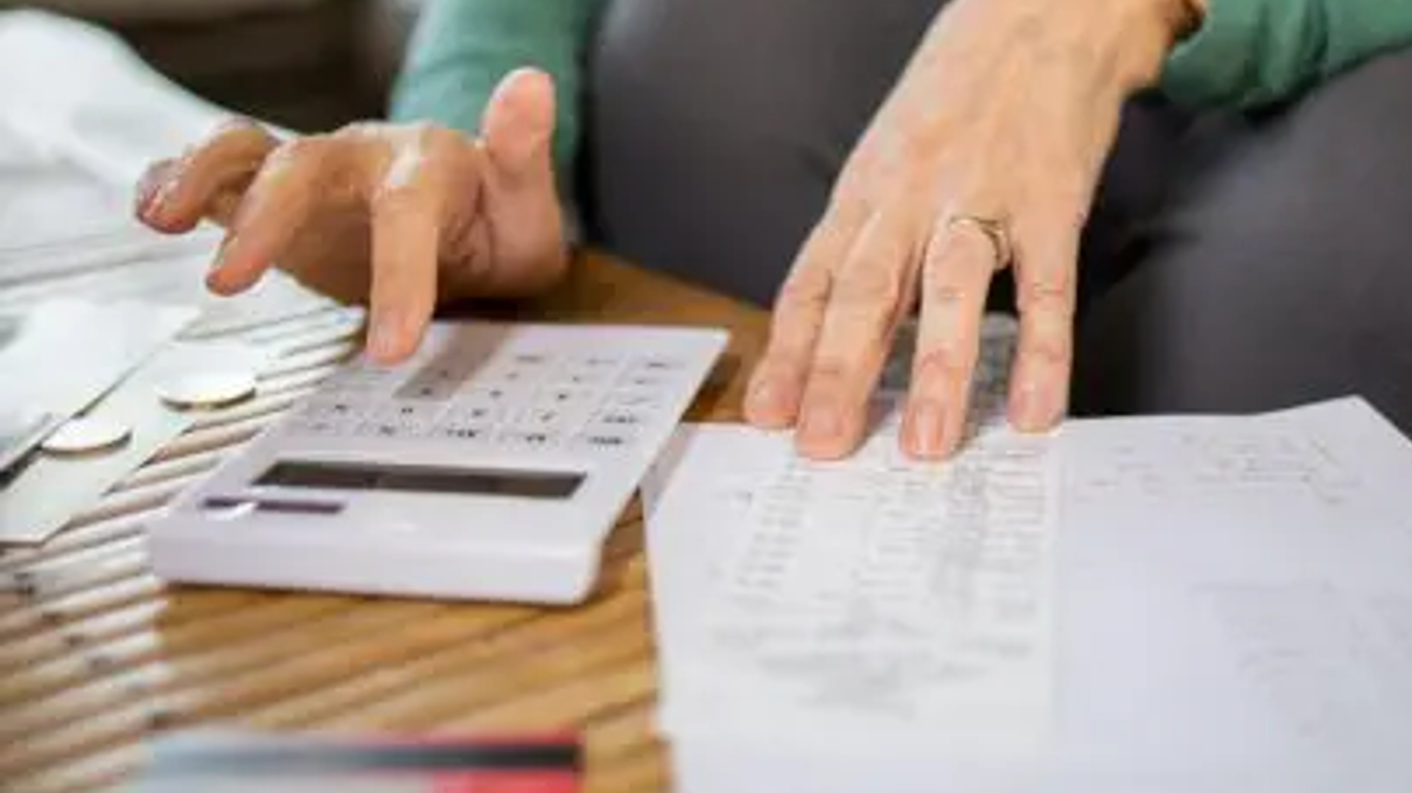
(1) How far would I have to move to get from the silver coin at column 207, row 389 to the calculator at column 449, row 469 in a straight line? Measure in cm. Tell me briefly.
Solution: Roughly 10.6 centimetres.
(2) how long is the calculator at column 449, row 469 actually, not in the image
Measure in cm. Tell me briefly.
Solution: I'd guess 14.6 centimetres.
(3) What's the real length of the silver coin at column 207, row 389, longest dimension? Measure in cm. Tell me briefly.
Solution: around 2.5 centimetres
